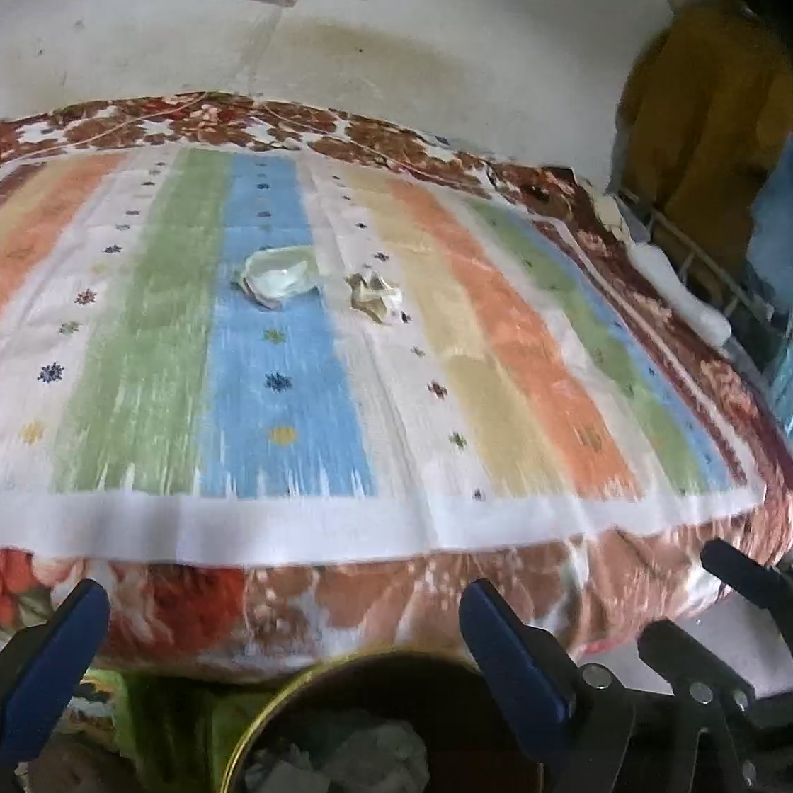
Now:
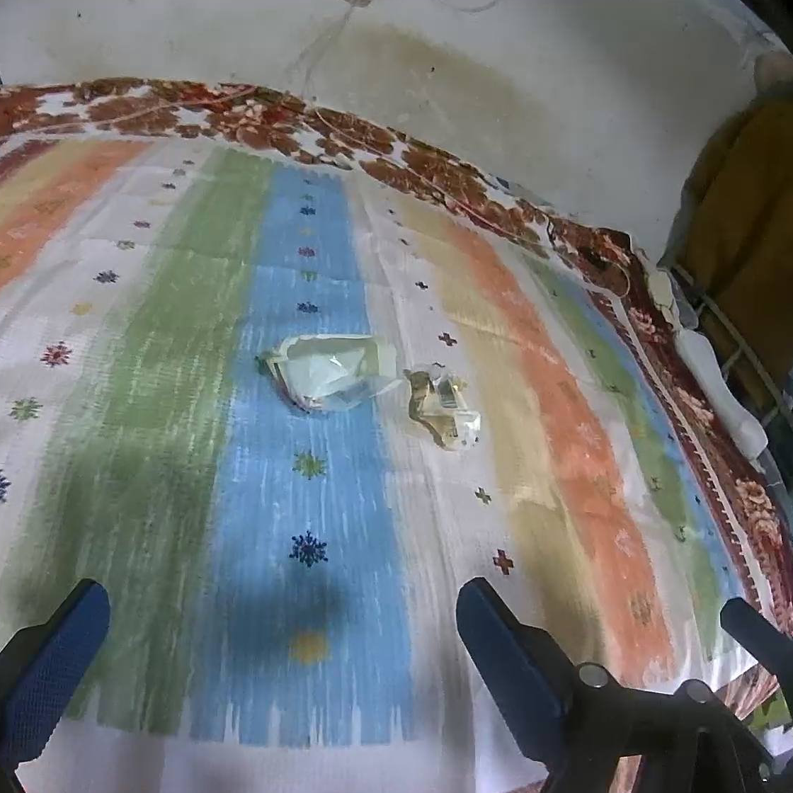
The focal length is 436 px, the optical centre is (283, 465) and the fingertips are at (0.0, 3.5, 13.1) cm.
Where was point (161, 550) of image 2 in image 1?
[174, 389]
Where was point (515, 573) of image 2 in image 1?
[449, 397]
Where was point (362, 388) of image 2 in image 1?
[312, 291]
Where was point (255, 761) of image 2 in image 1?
[250, 510]
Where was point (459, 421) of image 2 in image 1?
[385, 298]
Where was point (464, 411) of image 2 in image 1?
[387, 290]
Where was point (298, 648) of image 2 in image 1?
[275, 437]
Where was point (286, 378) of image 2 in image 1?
[253, 289]
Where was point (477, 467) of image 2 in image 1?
[411, 335]
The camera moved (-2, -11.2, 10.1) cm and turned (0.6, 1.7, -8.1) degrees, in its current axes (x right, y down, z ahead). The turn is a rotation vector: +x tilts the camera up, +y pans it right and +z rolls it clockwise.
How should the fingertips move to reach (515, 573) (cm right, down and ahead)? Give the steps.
In image 1: (449, 397)
Lens distortion: too large to triangulate
Depth ~ 27.0 cm
Right of the camera ~ 16.4 cm
Down from the camera ~ 7.6 cm
Offset = (right, down, depth) - fingertips = (16.4, 7.6, 27.0) - (0.0, 3.5, 13.1) = (16.4, 4.1, 13.9) cm
Would closing now pinch that exact spot? no
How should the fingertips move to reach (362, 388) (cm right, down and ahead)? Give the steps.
In image 1: (312, 291)
Lens distortion: too large to triangulate
Depth ~ 33.0 cm
Right of the camera = (x - centre x) * depth / focal length = (362 - 283) * 33.0 / 436 = 6.0 cm
Down from the camera = (y - centre y) * depth / focal length = (388 - 465) * 33.0 / 436 = -5.8 cm
Offset = (right, down, depth) - fingertips = (6.0, -5.8, 33.0) - (0.0, 3.5, 13.1) = (6.0, -9.3, 19.9) cm
Would closing now pinch that exact spot? no
